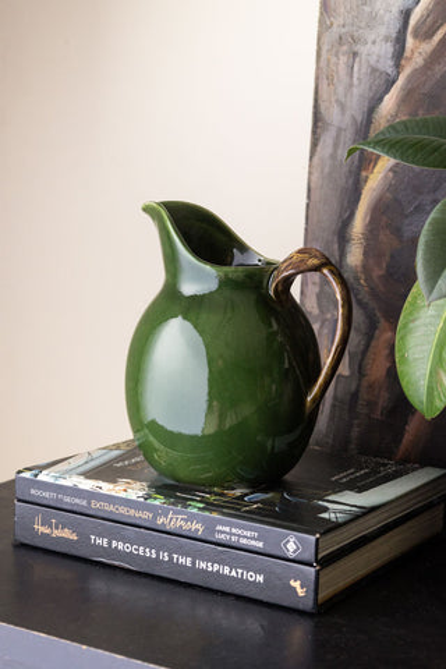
<question>length the jug handle please
A: 23.1 cm
B: 86.2 cm
C: 12.0 cm
D: 44.6 cm</question>
<answer>C</answer>
<question>Ignoring perspective, which is bigger, the jug spout or the book spine seen at x=169, y=555?
A: the book spine
B: the jug spout</question>
<answer>A</answer>
<question>The green glazed jug width?
A: 16.7 cm
B: 3.6 cm
C: 36.0 cm
D: 7.7 cm</question>
<answer>A</answer>
<question>Depth estimate for the jug spout, please.
A: 59.5 cm
B: 122.2 cm</question>
<answer>B</answer>
